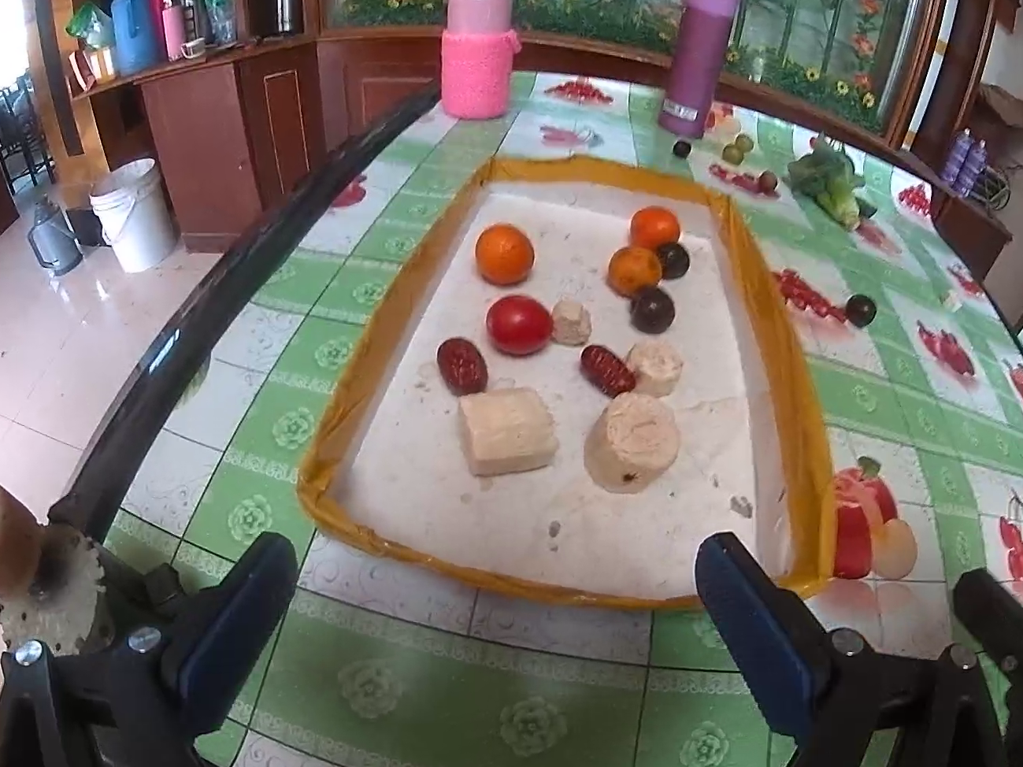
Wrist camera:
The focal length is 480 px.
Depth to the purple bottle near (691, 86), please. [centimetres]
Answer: 45.6 cm.
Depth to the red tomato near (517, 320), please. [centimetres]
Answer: 22.5 cm.
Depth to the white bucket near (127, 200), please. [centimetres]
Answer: 123.0 cm.
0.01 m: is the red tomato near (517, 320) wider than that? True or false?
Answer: True.
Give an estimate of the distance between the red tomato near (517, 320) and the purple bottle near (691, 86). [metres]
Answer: 0.465 m.
